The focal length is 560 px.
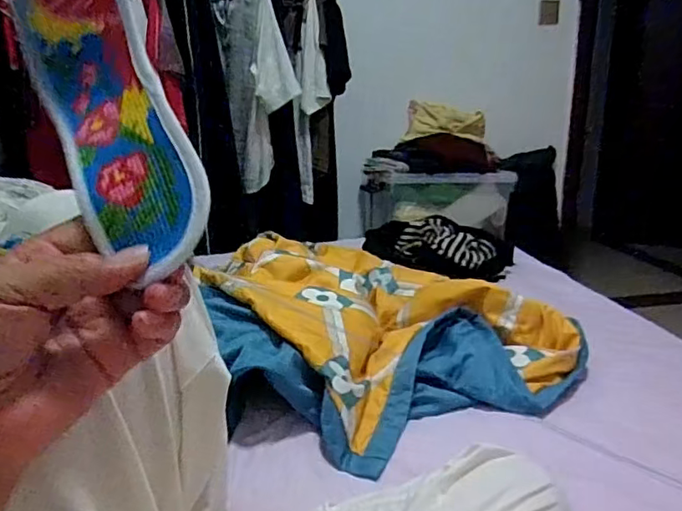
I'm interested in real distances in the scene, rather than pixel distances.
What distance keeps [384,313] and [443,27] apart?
5.256 feet

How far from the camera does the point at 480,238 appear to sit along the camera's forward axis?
146.2 centimetres

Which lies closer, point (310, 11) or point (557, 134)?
point (310, 11)

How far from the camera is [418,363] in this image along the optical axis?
2.879 ft

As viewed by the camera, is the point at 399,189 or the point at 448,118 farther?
the point at 448,118

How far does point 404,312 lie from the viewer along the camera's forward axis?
1.045 m

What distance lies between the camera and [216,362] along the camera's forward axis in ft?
1.156

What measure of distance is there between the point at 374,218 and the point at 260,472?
1426 mm

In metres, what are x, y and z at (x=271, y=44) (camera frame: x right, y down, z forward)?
(-0.214, -0.648, 1.716)

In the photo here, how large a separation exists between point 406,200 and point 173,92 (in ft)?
2.751

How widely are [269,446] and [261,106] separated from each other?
126.2 cm

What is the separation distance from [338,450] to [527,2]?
2096 mm

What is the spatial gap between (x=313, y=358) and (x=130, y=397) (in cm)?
49.9

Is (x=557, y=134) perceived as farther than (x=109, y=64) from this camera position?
Yes

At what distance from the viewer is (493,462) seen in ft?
1.853

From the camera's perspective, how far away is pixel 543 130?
2.410 m

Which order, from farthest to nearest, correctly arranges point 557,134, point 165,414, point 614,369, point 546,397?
1. point 557,134
2. point 614,369
3. point 546,397
4. point 165,414

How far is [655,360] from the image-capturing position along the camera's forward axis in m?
1.027

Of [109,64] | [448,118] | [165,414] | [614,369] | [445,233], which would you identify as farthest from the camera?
[448,118]

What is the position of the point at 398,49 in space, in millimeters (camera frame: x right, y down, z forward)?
(238, -857, 2325)

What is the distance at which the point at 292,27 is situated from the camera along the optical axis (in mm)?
1810

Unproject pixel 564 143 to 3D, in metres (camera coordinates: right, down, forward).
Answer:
(0.965, -0.485, 2.413)

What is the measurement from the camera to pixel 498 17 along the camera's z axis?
2.272 metres
